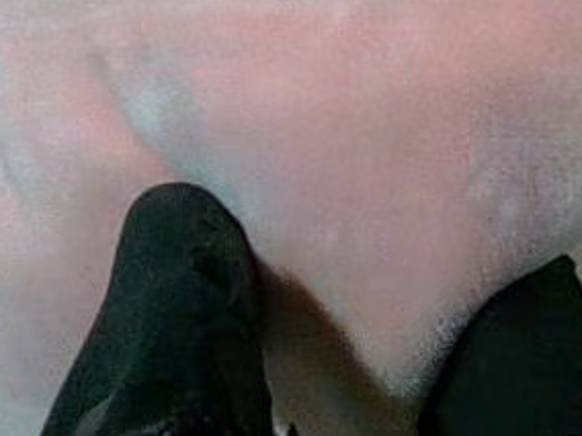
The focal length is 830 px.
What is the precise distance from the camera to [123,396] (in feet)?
0.213

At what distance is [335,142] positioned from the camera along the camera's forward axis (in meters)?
0.074

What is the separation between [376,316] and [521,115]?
0.022 metres

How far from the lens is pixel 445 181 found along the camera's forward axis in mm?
70

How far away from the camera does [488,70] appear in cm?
6.9

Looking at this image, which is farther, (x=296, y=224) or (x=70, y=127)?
(x=70, y=127)

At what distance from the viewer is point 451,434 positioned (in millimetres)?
67

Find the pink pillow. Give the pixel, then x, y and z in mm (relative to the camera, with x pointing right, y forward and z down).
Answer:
(230, 66), at (-6, 82, -15)

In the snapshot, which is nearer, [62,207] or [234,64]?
[234,64]

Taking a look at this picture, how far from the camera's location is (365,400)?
81 mm

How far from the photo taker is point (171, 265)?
0.073 meters

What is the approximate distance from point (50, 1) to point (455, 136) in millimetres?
70

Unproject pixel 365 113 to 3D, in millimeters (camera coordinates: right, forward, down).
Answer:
(7, 73, -9)

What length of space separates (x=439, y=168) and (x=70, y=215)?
55 mm

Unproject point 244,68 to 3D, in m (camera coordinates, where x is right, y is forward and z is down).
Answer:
(-0.005, 0.081, -0.015)

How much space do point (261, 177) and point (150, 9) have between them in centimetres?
2.9

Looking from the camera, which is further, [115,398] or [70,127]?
[70,127]

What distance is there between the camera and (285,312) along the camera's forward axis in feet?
0.274
